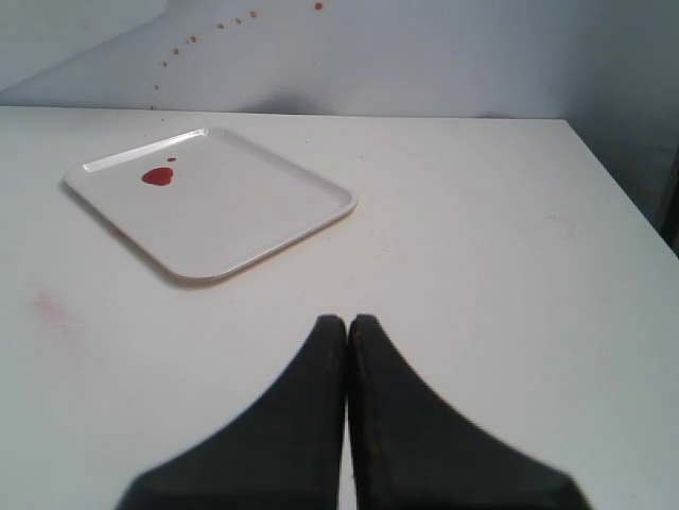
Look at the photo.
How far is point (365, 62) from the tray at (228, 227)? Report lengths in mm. 349 mm
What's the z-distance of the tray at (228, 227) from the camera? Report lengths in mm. 501 mm
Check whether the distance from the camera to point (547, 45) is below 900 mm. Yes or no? Yes
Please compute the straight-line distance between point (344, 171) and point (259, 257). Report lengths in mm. 197 mm
